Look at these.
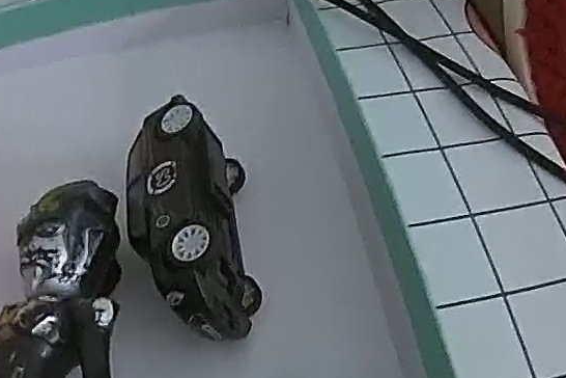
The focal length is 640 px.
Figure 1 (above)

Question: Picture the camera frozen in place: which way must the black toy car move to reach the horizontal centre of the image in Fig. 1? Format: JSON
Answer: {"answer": "right"}

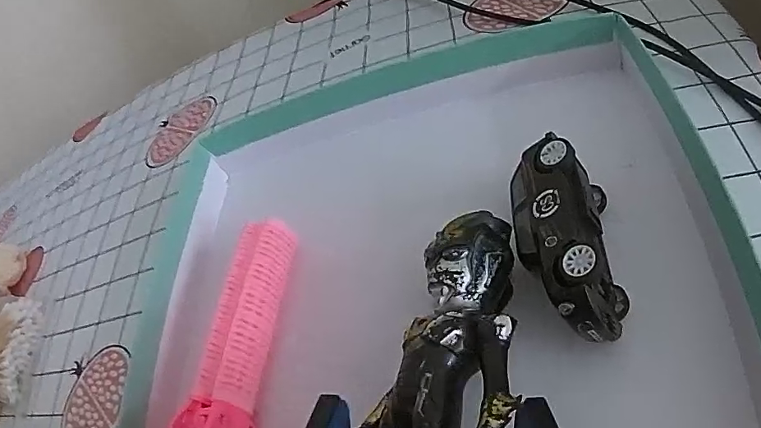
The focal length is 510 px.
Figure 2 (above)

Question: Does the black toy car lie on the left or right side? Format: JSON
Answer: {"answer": "right"}

